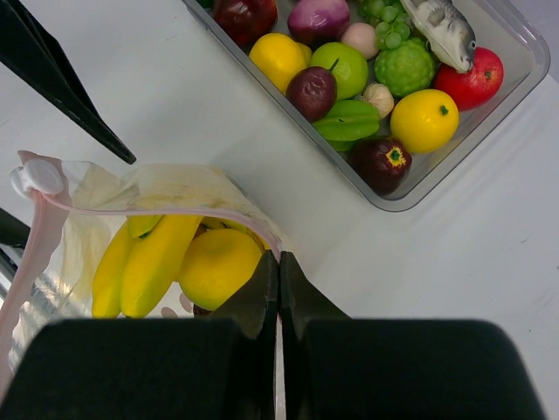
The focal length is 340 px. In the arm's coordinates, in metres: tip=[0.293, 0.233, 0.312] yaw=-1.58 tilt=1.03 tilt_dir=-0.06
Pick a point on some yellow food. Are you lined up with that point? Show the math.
Yellow food: at (154, 262)
Going straight down, the gripper lands at: (262, 265)
Gap right in the picture ≈ -0.072 m
Gap up in the picture ≈ -0.001 m
Picture right, in the arm's axes = (cos(yaw), sin(yaw)) = (cos(-1.58), sin(-1.58)) = (-0.009, -1.000)
Picture up, in the arm's axes = (-sin(yaw), cos(yaw)) = (1.000, -0.009)
Move = gap right × picture right + gap up × picture up = -0.072 × (-0.009, -1.000) + (-0.001) × (1.000, -0.009) = (0.000, 0.072) m
New position = tip + move = (0.293, 0.233) + (0.000, 0.072) = (0.293, 0.305) m
Distance to move = √(0.000² + 0.072²) = 0.072 m
Lined up (within 0.02 m)? 0.072 ≥ 0.02, so no
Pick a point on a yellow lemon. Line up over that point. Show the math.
Yellow lemon: at (276, 54)
Going straight down, the gripper lands at: (262, 265)
Gap right in the picture ≈ 0.014 m
Gap up in the picture ≈ 0.249 m
Picture right, in the arm's axes = (cos(yaw), sin(yaw)) = (cos(-1.58), sin(-1.58)) = (-0.009, -1.000)
Picture up, in the arm's axes = (-sin(yaw), cos(yaw)) = (1.000, -0.009)
Move = gap right × picture right + gap up × picture up = 0.014 × (-0.009, -1.000) + 0.249 × (1.000, -0.009) = (0.249, -0.016) m
New position = tip + move = (0.293, 0.233) + (0.249, -0.016) = (0.542, 0.217) m
Distance to move = √(0.249² + (-0.016)²) = 0.250 m
Lined up before moving (within 0.02 m)? 0.250 ≥ 0.02, so no
